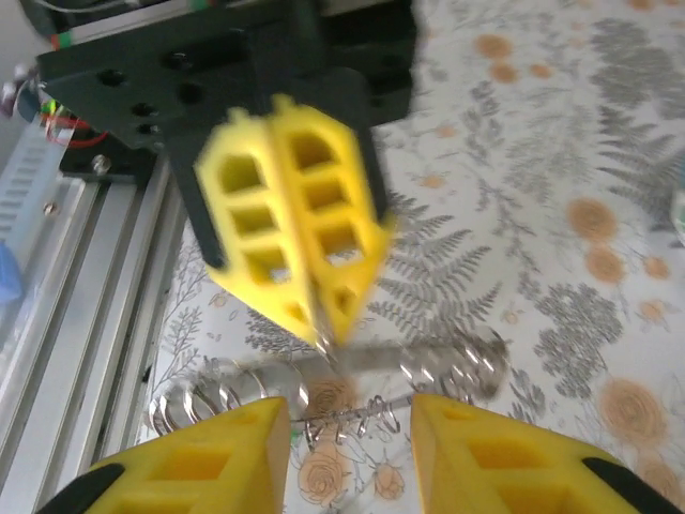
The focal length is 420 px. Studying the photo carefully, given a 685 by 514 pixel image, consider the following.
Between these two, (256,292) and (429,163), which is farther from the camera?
(429,163)

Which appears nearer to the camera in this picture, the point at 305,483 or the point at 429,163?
the point at 305,483

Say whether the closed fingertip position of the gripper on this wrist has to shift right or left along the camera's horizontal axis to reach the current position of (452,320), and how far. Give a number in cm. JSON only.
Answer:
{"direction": "right", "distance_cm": 7.3}

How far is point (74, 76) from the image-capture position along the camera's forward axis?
0.324ft

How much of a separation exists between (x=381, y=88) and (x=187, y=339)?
0.212m

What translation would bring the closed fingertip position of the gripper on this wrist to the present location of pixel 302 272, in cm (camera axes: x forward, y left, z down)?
(1.4, 1.2, -3.2)

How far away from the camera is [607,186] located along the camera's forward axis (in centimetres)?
34.9

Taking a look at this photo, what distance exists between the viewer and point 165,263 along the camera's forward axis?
30.8 cm

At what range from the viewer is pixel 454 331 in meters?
0.286

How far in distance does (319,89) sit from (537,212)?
0.930ft

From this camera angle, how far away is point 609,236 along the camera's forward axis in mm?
326

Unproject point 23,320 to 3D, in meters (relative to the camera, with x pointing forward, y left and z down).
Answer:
(0.278, 0.217, 0.043)

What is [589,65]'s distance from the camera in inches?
16.61

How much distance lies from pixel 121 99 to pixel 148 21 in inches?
0.90

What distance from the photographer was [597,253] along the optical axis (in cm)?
31.8

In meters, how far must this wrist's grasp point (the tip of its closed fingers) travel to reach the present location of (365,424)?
0.176

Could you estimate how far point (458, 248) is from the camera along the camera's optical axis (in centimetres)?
31.7

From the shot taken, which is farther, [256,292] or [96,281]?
[96,281]

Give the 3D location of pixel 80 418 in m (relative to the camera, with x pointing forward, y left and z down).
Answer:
(0.255, 0.163, 0.100)

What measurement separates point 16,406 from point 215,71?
264 mm

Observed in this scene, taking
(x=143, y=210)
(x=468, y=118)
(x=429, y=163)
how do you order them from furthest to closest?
1. (x=468, y=118)
2. (x=429, y=163)
3. (x=143, y=210)

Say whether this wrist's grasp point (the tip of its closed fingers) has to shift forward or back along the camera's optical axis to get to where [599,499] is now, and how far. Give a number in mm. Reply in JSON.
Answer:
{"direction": "back", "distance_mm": 39}

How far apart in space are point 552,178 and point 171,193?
12.51 inches

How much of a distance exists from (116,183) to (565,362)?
36.2 centimetres

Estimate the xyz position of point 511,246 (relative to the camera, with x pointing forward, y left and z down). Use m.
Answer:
(0.319, -0.126, -0.008)

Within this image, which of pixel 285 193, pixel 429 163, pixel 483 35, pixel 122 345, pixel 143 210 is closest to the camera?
pixel 285 193

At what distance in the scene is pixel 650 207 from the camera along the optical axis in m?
0.341
